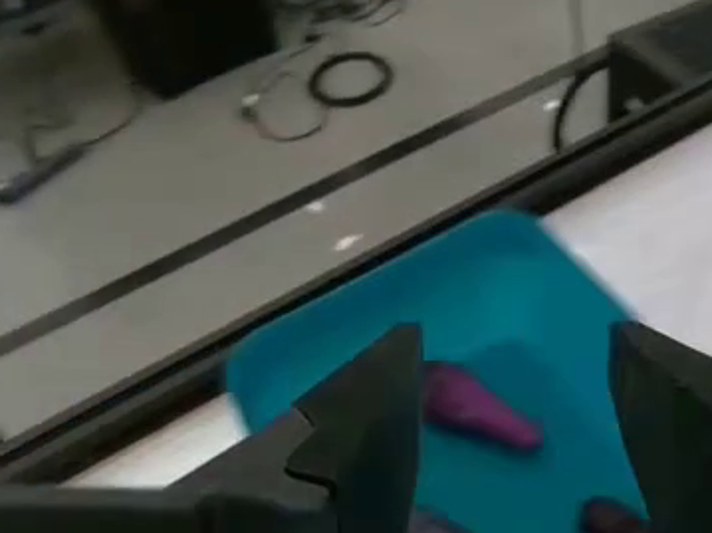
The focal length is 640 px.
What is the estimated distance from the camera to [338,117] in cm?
200.6

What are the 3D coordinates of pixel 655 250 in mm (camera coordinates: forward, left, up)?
(300, -148, 8)

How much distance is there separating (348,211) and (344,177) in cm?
14.3

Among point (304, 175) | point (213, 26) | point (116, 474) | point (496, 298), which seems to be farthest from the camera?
point (213, 26)

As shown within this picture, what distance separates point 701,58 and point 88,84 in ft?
7.46

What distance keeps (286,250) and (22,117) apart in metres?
1.39

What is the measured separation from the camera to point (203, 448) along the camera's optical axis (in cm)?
29.2

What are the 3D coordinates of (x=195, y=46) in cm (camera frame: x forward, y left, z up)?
(229.1, 54.2, 75.9)

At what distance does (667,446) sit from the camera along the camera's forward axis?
7.7cm

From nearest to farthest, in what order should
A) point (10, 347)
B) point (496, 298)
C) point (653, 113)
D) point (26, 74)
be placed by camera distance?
point (496, 298) < point (653, 113) < point (10, 347) < point (26, 74)

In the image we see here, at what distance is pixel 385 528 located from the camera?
3.26 inches

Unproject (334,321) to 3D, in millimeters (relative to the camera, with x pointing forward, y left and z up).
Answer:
(245, 7, -21)

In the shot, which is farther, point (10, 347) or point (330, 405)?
point (10, 347)

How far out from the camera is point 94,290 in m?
1.73

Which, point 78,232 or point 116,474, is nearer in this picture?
point 116,474

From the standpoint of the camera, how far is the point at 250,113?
7.019ft

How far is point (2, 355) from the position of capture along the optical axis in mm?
1651

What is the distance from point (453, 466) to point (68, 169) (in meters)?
2.16

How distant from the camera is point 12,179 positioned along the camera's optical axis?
215.9 centimetres

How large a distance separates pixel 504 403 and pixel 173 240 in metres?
1.64

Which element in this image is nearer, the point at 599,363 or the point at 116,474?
the point at 599,363

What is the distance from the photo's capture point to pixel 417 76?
2068 mm

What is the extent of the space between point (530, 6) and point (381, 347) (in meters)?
2.40
